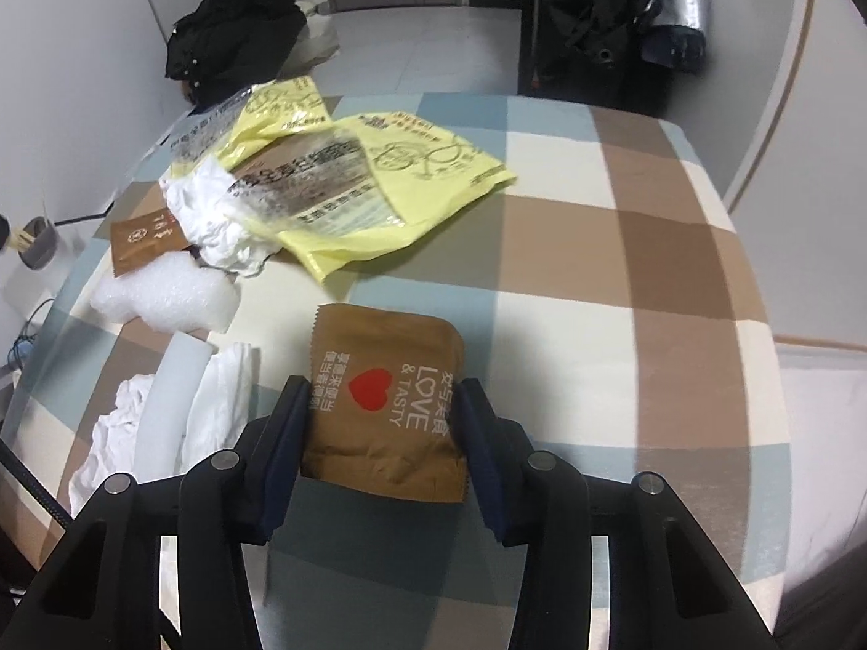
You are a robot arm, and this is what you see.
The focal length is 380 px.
> 2 in wide hole, the brown snack wrapper @ <383, 371> pass or not
Write 1 for yes and 0 for no.
1
> Report the depth value at the brown snack wrapper @ <383, 371>. Report lengths in inches.
4.4 in
